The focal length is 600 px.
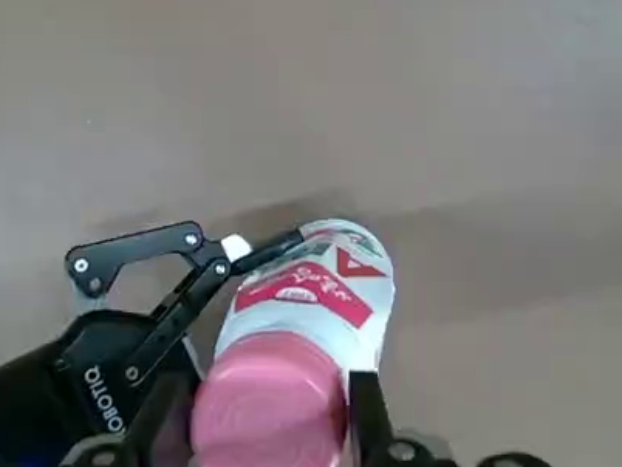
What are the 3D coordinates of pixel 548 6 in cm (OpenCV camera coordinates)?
(12.6, -12.0, 30.9)

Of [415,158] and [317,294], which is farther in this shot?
[415,158]

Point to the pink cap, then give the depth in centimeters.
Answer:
[269,419], 14.5 centimeters

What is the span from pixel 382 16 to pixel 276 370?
0.775 feet

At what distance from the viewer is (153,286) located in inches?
14.12

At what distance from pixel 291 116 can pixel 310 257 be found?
13.8 centimetres

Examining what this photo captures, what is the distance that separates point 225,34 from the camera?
13.08 inches

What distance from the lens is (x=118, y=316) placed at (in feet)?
0.813

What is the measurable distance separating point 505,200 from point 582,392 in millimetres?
114

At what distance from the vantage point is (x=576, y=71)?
1.024 feet

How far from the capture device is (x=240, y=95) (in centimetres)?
33.6

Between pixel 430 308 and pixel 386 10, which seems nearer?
pixel 386 10

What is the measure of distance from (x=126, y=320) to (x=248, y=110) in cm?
14.4

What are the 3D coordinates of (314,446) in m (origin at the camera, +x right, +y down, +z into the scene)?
(0.001, 0.050, 0.144)

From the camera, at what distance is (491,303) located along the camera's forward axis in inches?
13.20

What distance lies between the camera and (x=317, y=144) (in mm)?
335

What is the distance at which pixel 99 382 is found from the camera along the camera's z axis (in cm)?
24.0

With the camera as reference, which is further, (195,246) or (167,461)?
(195,246)
